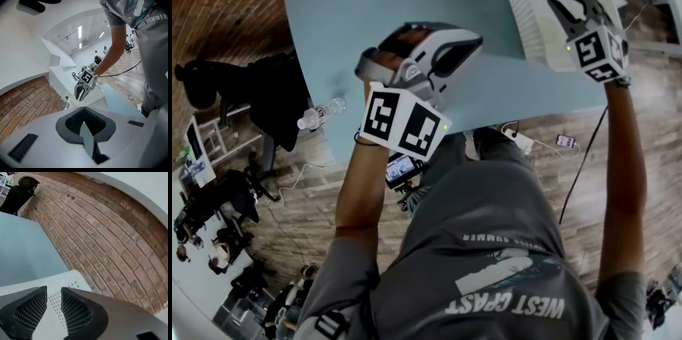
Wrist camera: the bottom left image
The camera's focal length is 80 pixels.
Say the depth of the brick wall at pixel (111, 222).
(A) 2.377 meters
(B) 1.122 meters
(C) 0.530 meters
C
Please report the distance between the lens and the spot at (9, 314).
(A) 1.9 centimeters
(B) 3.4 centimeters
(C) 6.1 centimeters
B
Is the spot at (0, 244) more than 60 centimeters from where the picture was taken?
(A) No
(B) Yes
A
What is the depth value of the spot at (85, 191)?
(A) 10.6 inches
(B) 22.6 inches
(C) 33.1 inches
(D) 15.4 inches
B
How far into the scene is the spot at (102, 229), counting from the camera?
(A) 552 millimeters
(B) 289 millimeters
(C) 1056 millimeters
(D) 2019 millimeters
A
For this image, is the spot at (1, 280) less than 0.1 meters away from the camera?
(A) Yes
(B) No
B
